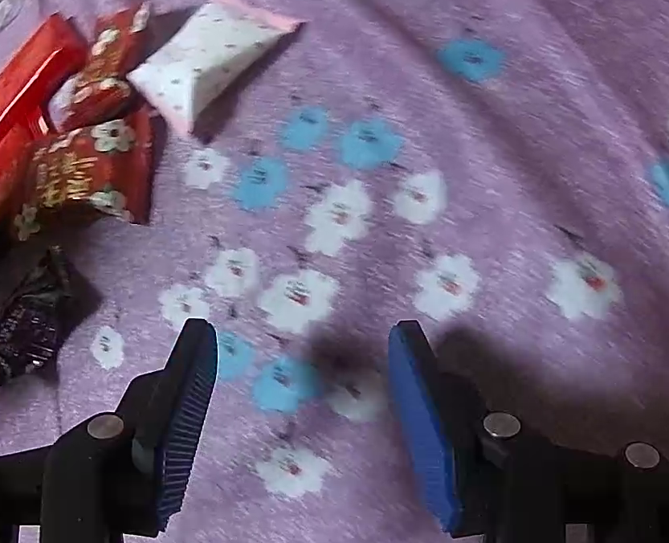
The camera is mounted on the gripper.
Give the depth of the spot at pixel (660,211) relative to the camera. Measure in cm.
12.9 centimetres
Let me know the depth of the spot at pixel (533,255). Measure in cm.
14.0 centimetres
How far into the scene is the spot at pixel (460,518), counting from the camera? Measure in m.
0.072 metres
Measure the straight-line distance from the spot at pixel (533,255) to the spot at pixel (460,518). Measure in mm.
90 millimetres
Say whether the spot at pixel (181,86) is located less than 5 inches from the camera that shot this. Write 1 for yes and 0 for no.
0
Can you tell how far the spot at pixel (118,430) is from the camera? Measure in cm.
7.8 centimetres
